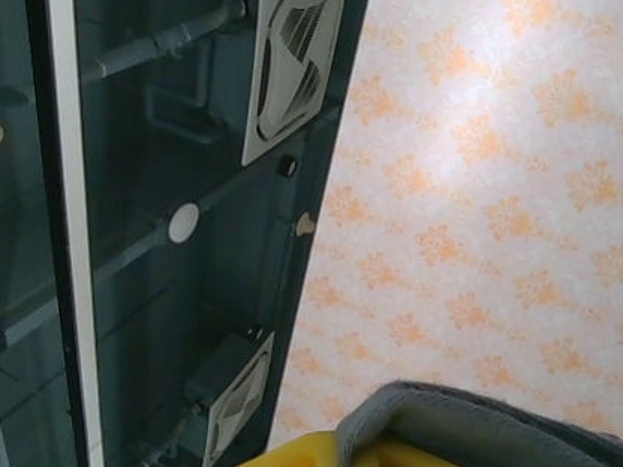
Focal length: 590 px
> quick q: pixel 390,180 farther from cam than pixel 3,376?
no
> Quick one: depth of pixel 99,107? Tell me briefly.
From the lens, pixel 99,107 is about 8.6 feet away.
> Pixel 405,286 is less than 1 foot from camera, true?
no
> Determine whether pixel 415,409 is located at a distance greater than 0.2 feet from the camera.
yes
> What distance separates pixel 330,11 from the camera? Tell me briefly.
The depth of pixel 330,11 is 10.3 feet.
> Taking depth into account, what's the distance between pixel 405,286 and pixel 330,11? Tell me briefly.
Straight-line distance, pixel 405,286 to pixel 330,11: 8.9 feet.
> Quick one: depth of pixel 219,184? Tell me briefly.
The range from the camera to pixel 219,184 is 9.8 feet.
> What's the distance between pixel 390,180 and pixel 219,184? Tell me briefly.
The distance of pixel 390,180 from pixel 219,184 is about 7.8 feet.
